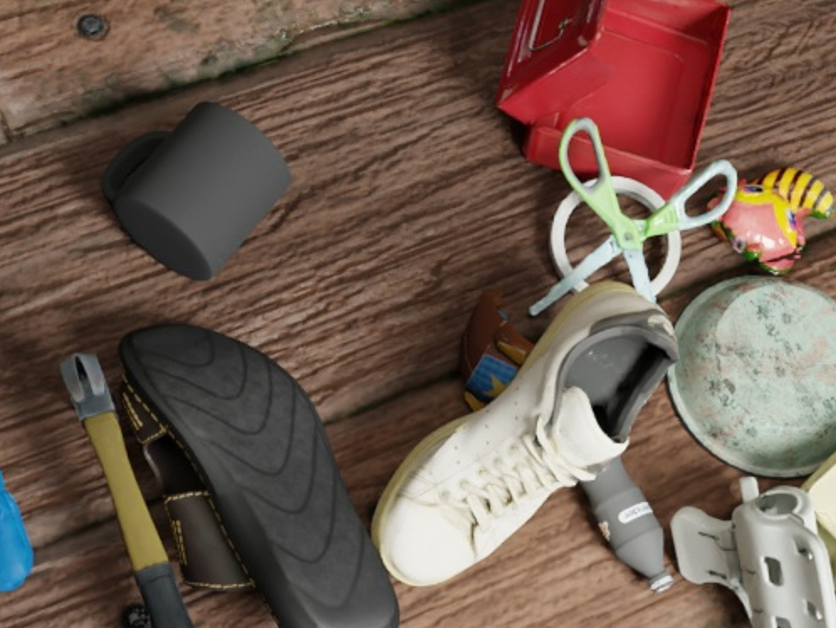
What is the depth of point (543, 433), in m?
0.918
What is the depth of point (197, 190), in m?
0.972
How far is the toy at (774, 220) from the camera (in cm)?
111.5
